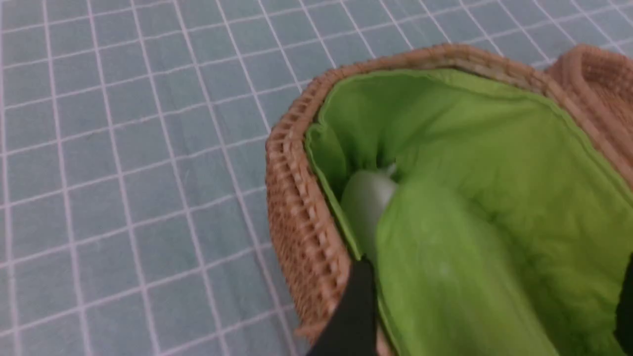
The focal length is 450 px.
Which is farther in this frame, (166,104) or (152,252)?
(166,104)

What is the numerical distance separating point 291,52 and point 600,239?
1.033ft

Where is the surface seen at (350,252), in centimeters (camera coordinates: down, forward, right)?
(3.1, 20.7, 1.1)

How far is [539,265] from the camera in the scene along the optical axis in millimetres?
281

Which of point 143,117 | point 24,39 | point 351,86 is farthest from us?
point 24,39

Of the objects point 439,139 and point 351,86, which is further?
point 439,139

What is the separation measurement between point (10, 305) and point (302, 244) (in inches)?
9.06

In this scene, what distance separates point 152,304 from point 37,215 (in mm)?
117

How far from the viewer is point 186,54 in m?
0.43

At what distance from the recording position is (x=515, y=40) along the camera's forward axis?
0.47 metres

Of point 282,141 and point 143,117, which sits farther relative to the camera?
point 143,117

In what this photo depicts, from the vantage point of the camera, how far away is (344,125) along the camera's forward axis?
25.8cm

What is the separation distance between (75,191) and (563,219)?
0.34 meters

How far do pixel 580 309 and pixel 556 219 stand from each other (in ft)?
0.18

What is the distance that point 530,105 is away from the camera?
0.830ft

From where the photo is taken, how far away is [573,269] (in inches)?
10.43

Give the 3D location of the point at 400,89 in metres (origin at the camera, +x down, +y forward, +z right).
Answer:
(-0.056, 0.258, 0.043)

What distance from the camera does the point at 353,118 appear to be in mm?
260

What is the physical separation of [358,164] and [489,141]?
0.262 feet

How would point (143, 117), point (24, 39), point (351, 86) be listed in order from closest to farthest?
point (351, 86) → point (143, 117) → point (24, 39)

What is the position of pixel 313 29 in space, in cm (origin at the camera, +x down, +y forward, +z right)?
(-16.2, 46.4, -1.3)

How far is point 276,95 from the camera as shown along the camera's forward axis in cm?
41.3

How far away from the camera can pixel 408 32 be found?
0.47m
